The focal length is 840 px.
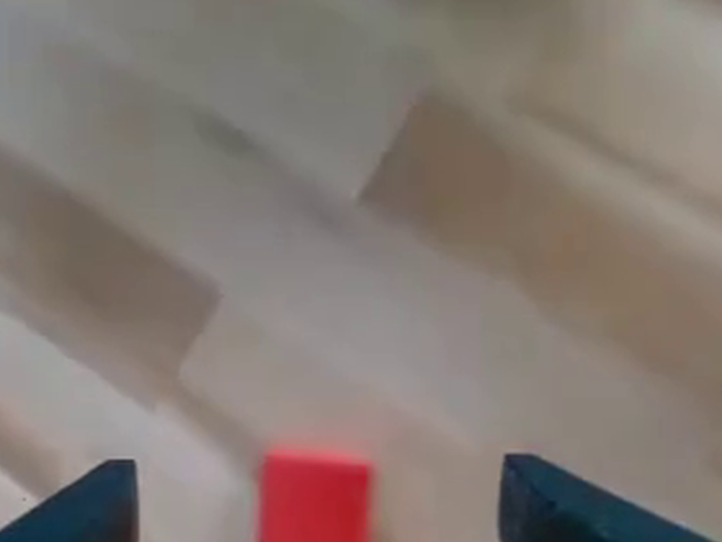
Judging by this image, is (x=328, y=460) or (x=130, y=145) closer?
(x=328, y=460)

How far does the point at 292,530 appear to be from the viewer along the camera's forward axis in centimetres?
22.5

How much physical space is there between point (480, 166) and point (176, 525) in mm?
138

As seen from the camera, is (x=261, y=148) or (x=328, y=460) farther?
(x=261, y=148)

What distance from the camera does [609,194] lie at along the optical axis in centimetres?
24.2

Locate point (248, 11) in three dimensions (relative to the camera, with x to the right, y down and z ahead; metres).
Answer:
(-0.035, -0.079, 0.261)

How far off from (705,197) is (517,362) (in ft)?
0.215

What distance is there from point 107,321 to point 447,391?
106 mm

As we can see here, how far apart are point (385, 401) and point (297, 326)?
0.034m

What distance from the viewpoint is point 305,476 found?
0.743 feet

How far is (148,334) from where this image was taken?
0.825 feet

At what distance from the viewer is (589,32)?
0.249 meters

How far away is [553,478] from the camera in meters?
0.100

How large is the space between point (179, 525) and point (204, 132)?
0.120m

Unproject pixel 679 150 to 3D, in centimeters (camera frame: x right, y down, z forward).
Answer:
(8.4, -3.2, 24.2)

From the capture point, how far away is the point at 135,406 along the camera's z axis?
249 millimetres

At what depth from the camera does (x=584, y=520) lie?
8.7cm

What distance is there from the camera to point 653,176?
0.792 feet

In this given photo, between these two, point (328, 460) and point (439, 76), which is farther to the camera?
point (439, 76)

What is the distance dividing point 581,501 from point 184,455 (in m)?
0.174

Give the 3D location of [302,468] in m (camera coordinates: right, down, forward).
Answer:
(-0.016, 0.054, 0.227)
